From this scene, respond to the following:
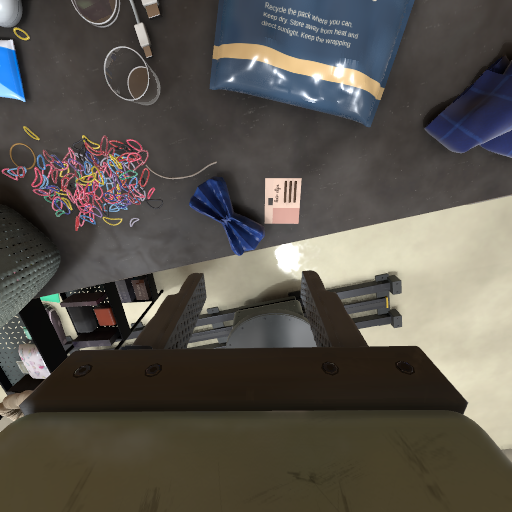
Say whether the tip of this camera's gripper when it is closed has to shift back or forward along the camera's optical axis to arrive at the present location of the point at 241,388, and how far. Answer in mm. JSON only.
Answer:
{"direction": "back", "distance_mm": 102}

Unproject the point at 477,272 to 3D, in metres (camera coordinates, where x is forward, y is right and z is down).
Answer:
(1.083, 1.033, 0.077)

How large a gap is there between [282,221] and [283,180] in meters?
0.051

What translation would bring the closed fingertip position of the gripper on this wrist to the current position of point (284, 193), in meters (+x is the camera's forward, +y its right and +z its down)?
(0.124, 0.037, -0.097)

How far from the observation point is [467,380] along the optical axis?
1326mm

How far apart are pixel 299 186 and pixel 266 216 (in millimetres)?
55

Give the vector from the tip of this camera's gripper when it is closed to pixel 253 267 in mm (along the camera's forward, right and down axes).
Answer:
(930, -10, 34)

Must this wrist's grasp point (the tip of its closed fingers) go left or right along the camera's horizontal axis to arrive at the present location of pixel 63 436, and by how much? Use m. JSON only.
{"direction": "left", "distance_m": 0.039}

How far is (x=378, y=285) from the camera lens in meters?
1.071

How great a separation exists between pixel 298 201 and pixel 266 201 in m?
0.040

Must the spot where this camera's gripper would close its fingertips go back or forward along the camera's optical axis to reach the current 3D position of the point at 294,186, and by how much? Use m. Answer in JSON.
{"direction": "forward", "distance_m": 0.121}

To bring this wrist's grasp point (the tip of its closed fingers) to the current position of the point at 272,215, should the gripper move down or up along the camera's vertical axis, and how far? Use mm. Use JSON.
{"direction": "up", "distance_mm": 72}

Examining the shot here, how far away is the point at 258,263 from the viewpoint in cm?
108.4

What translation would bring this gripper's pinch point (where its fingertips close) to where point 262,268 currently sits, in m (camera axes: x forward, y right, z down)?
(0.931, 0.033, 0.039)

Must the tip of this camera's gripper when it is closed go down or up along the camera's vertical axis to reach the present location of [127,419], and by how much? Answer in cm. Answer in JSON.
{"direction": "down", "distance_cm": 1.8}

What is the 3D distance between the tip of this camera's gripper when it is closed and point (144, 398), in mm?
108

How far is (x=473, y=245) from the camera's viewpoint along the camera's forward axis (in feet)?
3.400

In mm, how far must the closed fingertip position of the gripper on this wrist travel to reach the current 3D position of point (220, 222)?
136

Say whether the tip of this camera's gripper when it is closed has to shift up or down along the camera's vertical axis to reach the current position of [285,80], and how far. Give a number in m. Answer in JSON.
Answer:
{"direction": "up", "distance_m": 0.184}

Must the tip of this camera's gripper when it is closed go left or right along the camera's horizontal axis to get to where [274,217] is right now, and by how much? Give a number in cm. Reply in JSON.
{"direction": "right", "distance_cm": 2.6}
